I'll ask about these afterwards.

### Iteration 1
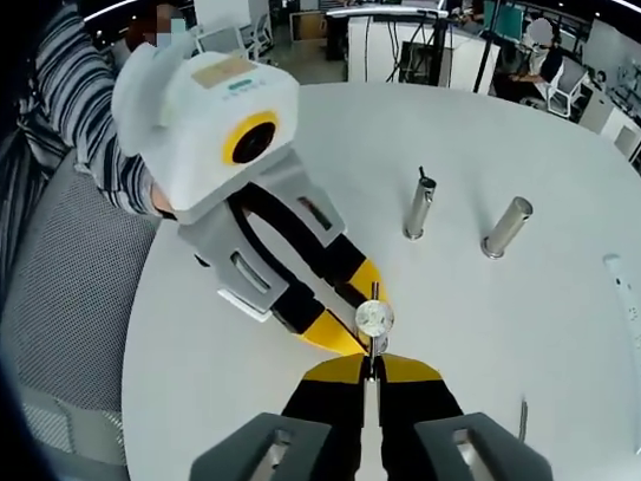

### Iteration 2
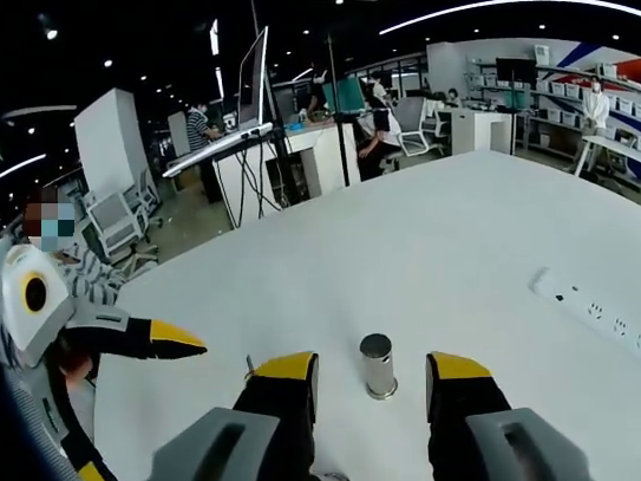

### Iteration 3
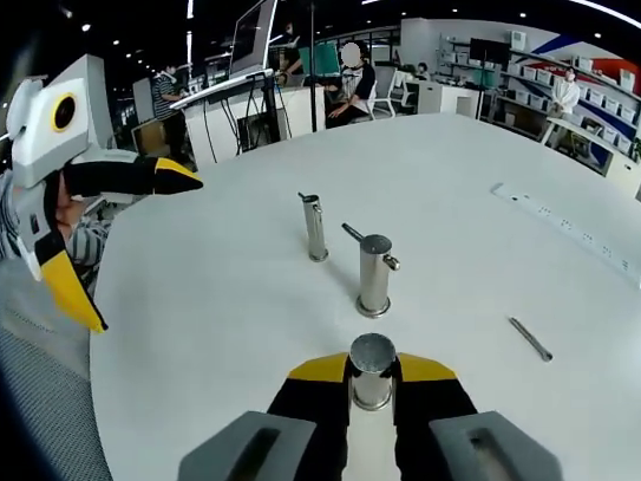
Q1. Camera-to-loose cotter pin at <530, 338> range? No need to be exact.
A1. about 13 cm

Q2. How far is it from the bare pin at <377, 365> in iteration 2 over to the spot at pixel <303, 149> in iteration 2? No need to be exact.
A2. about 195 cm

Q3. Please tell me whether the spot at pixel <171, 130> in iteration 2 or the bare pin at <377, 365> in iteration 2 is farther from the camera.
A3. the spot at pixel <171, 130> in iteration 2

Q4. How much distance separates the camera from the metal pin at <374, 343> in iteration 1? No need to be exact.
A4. about 12 cm

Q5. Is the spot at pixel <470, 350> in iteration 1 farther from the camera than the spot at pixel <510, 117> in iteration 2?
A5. no

